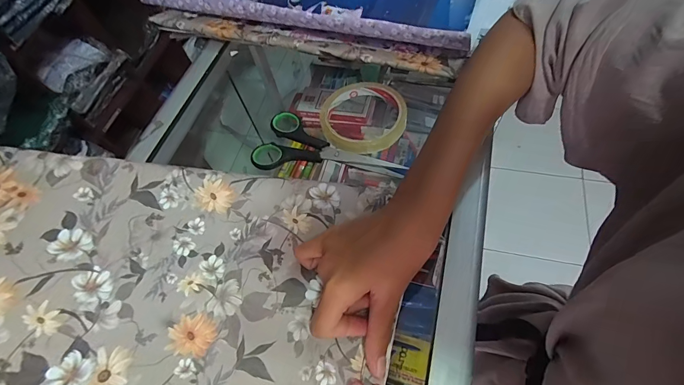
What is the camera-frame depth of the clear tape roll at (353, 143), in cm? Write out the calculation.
Edge pixels: (318, 116), (407, 116)
Real span across the view: about 9.4 cm
Span in pixels = 407 - 318 = 89 px
Focal length: about 340 px
Distance = focal length * real span / span in pixels = 340 * 9.4 / 89 = 35.9 cm
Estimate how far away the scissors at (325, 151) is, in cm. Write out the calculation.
Edge pixels: (250, 158), (408, 168)
Real span across the view: about 16.1 cm
Span in pixels = sqrt((408 - 250)^2 + (168 - 158)^2) = 158 px
Distance = focal length * real span / span in pixels = 340 * 16.1 / 158 = 34.6 cm
